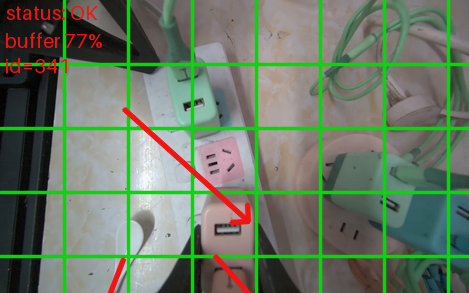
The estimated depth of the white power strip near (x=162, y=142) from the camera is 14.1cm.
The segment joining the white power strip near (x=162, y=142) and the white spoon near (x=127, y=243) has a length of 9.5cm.
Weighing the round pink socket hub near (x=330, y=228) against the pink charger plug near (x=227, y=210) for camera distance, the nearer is the pink charger plug.
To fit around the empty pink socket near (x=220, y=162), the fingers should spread 3.3cm.
